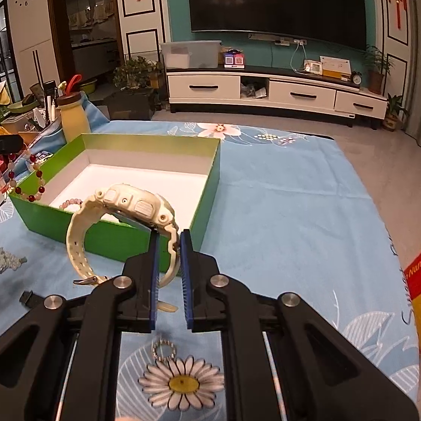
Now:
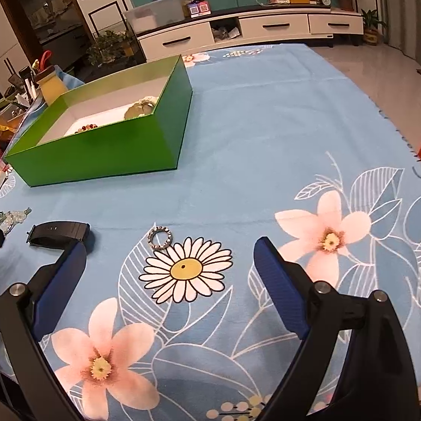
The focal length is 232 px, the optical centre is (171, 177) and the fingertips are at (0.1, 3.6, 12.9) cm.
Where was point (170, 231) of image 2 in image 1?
[175, 347]
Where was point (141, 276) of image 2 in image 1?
[140, 379]
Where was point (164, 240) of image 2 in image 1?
[168, 353]
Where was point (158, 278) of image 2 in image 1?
[156, 385]
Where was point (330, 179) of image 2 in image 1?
[328, 321]
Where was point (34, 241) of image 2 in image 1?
[28, 305]
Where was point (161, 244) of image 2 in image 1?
[164, 356]
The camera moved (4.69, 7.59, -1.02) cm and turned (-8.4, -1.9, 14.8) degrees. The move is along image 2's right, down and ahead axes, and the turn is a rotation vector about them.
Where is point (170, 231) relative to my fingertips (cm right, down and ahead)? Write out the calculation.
Same point in image 1: (175, 347)
Lens distortion: too large to triangulate
Depth: about 20.7 cm
Right of the camera = (x - centre x) * depth / focal length = (170 - 171) * 20.7 / 232 = -0.1 cm
Down from the camera = (y - centre y) * depth / focal length = (231 - 177) * 20.7 / 232 = 4.8 cm
From the fingertips = (right, down, depth) - fingertips = (-0.1, 4.8, 20.7) - (0.1, 3.6, 12.9) = (-0.2, 1.2, 7.8) cm
Between the fingers? no
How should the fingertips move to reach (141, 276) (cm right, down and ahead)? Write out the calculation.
Same point in image 1: (140, 379)
Lens distortion: too large to triangulate
Depth: about 18.4 cm
Right of the camera: about -2.6 cm
Down from the camera: about 8.4 cm
From the fingertips = (right, down, depth) - fingertips = (-2.6, 8.4, 18.4) - (0.1, 3.6, 12.9) = (-2.7, 4.8, 5.5) cm
Between the fingers? no
